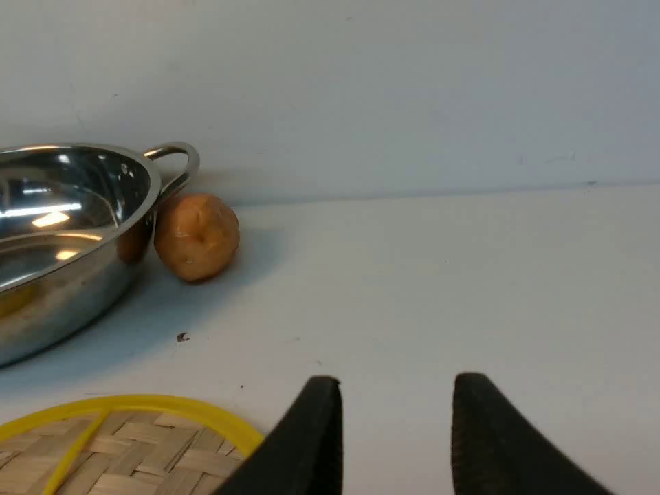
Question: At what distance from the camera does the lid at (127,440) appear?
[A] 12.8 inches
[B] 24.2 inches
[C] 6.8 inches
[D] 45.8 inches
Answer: [A]

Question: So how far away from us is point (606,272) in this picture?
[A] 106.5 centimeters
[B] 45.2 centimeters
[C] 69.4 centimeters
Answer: [B]

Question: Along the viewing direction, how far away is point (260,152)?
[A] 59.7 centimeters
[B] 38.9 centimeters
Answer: [A]

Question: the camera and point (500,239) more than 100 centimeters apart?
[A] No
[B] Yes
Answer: [A]

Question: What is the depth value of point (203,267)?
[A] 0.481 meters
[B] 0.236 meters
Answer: [A]

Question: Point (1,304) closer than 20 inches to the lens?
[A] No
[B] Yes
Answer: [B]

